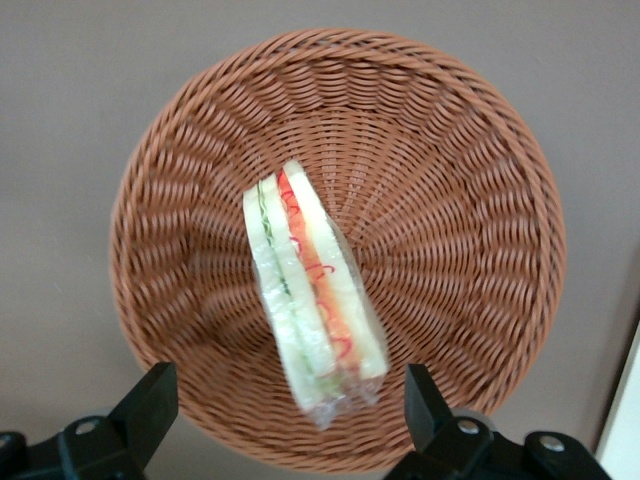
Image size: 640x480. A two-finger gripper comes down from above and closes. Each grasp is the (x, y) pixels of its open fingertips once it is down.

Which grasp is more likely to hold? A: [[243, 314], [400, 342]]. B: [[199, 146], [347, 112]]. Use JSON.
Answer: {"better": "A", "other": "misses"}

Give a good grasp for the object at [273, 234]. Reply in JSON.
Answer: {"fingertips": [[249, 311], [371, 255]]}

